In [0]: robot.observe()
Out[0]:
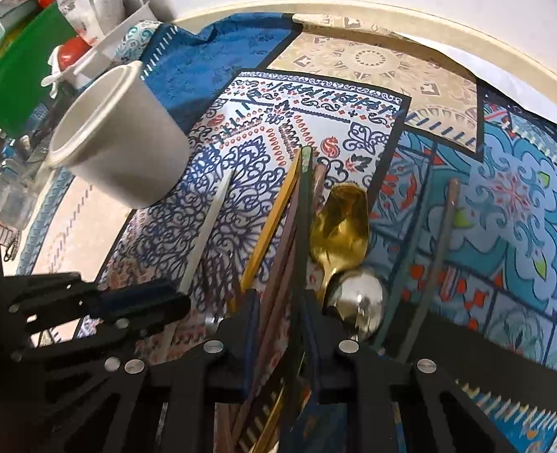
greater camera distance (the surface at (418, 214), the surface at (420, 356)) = The surface at (418, 214)
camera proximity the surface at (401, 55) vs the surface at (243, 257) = The surface at (243, 257)
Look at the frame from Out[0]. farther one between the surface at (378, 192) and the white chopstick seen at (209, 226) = The white chopstick seen at (209, 226)
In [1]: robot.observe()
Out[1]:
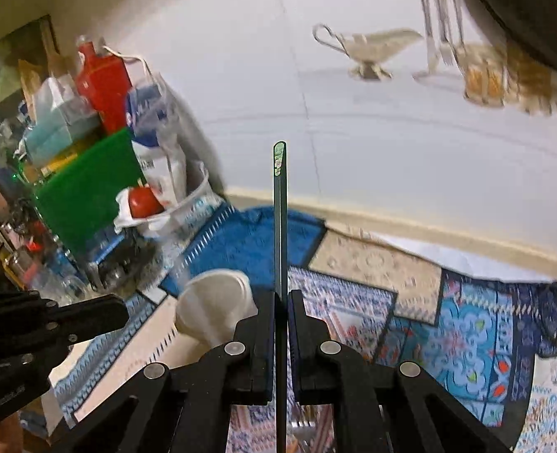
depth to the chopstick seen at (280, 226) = 0.130 metres
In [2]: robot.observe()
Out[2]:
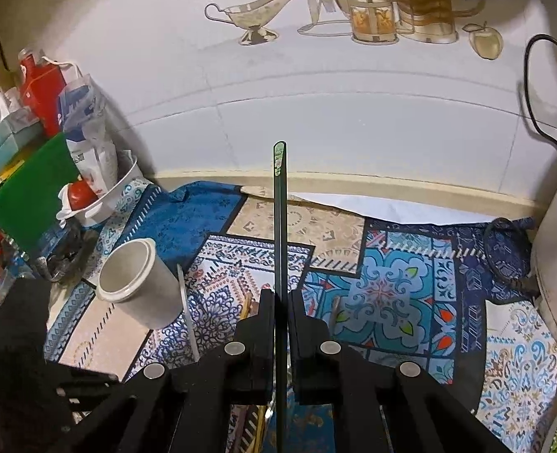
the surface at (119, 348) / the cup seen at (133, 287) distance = 0.137 metres
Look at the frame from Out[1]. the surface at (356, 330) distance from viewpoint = 0.300 metres
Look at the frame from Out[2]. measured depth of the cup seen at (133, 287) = 0.238 metres
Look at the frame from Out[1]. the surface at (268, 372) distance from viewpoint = 0.069 metres
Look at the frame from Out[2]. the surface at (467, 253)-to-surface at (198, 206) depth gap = 0.204 metres
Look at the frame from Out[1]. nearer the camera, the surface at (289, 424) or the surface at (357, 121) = The surface at (289, 424)
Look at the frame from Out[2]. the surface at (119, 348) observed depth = 0.284 metres
